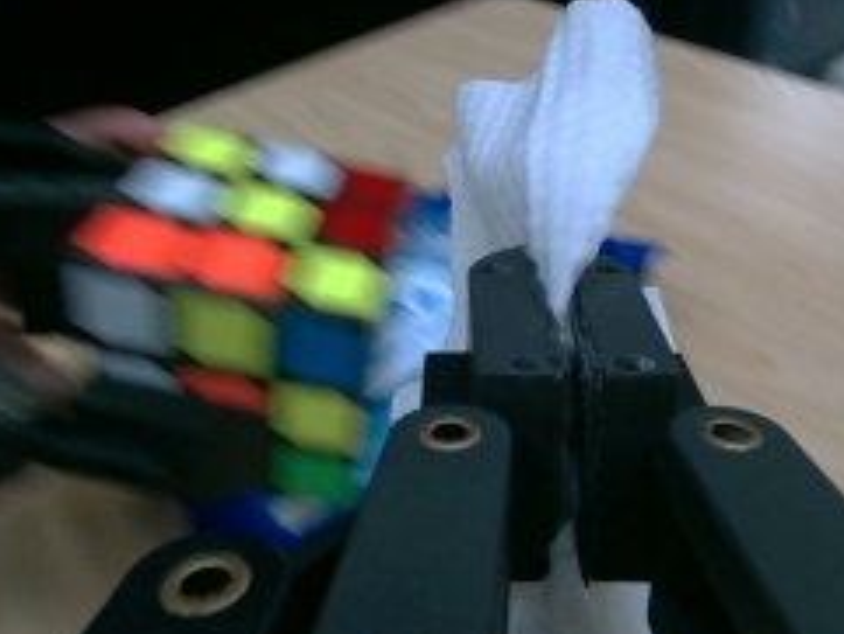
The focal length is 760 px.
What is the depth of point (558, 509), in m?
0.082
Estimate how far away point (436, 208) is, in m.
0.350
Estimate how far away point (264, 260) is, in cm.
14.5
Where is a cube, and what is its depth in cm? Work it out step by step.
Pixel: (229, 281)
Opposite edges: (67, 298), (377, 332)
Size in the image = sqrt((377 - 67)**2 + (332 - 298)**2) = 312 px
Actual size ~ 5.7 cm
Depth = focal length * actual size / size in the image = 760 * 5.7 / 312 = 13.9 cm
